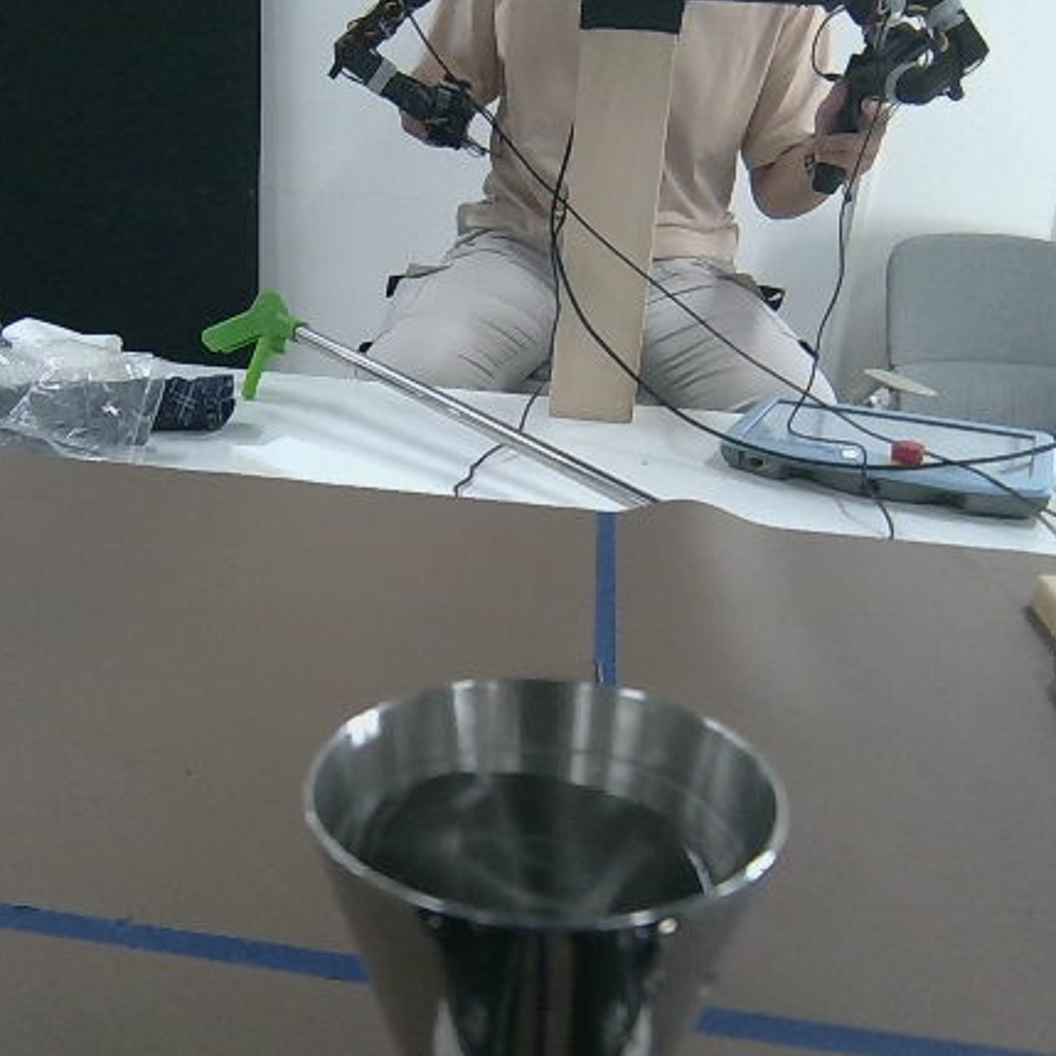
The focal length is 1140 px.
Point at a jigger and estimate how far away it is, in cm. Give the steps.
Location: (540, 993)
Edges: (340, 907), (742, 907)
Apparent size = 742 − 340 = 402 px
Real size ≈ 6.7 cm
Depth = focal length × real size / apparent size = 1140 × 6.7 / 402 = 19.0 cm
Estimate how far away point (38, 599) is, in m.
0.522
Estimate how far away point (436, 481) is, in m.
1.042
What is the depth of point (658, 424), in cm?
127.2
